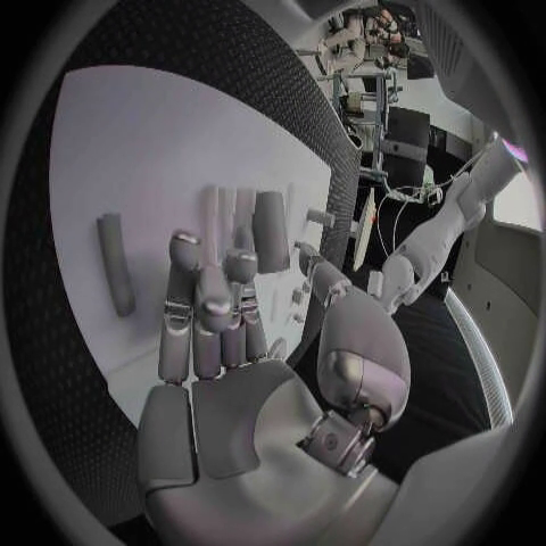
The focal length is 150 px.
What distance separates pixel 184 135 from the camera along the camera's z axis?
8.1 centimetres

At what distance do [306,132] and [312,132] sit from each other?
2.2 cm

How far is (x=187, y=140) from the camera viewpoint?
3.28 inches

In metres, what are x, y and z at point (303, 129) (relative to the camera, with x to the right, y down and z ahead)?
(0.050, -0.168, 0.183)

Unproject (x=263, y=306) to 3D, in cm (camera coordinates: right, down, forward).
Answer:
(-0.8, 4.0, 21.8)

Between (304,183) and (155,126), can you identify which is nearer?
(155,126)

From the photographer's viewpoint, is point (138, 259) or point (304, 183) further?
point (304, 183)

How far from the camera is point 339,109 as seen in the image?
79.8 centimetres

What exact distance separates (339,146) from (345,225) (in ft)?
0.82

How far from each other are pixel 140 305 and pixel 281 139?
0.630ft

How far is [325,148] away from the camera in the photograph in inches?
9.87

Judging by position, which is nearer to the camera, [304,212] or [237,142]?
[237,142]

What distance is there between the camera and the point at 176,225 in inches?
3.89

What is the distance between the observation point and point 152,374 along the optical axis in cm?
10.6

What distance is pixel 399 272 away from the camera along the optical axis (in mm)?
278

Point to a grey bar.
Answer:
(115, 263)

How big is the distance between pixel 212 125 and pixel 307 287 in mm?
258

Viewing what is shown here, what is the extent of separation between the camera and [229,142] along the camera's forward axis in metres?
0.11
